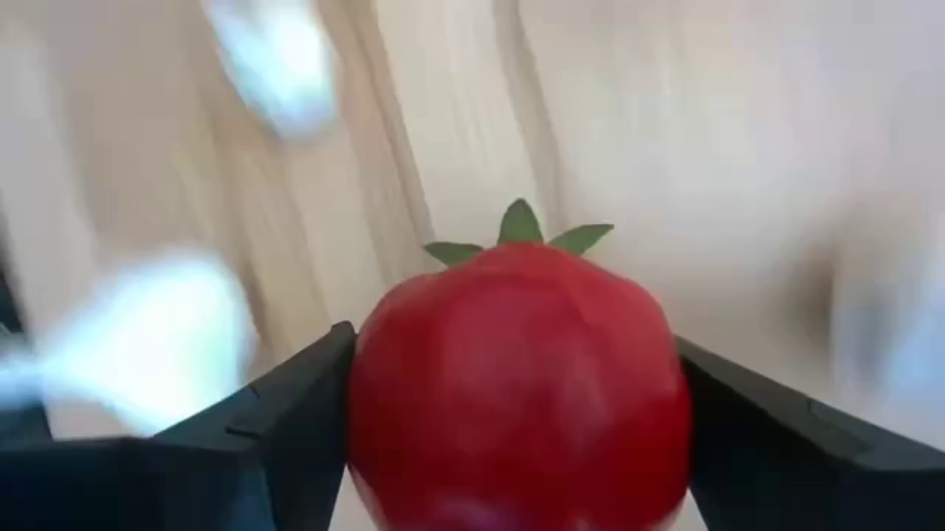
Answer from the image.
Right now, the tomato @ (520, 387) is 3.7 cm from the gripper tips.
